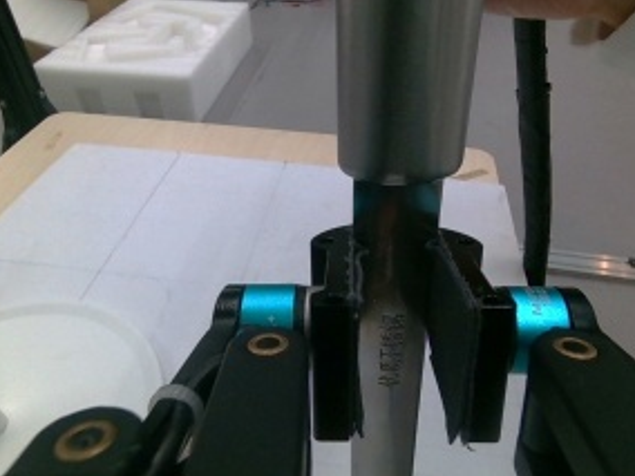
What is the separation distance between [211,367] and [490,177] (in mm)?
542

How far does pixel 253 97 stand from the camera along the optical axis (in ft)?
6.794

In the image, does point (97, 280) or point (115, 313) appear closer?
point (115, 313)

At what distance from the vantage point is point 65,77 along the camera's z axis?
5.913 ft

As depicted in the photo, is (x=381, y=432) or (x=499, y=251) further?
(x=499, y=251)

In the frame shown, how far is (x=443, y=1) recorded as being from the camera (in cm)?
7.5

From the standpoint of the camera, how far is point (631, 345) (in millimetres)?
1123

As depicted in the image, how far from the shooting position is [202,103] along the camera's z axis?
189.3 centimetres

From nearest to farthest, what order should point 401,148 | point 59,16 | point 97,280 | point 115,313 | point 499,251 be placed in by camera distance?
point 401,148 → point 115,313 → point 97,280 → point 499,251 → point 59,16

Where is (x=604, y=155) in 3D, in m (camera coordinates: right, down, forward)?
(1.082, -0.312, 1.766)

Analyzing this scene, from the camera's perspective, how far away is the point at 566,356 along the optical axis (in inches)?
2.54

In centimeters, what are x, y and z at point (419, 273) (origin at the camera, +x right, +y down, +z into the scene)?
(2.0, 0.7, 9.5)

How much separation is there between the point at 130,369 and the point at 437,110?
1.066ft

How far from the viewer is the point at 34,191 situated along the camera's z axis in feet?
1.702

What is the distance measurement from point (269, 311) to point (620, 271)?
4.901 feet

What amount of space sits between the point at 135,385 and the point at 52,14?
7.984 ft

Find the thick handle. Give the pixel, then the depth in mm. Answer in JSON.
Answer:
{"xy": [408, 79], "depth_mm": 78}

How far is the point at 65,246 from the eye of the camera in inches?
17.94
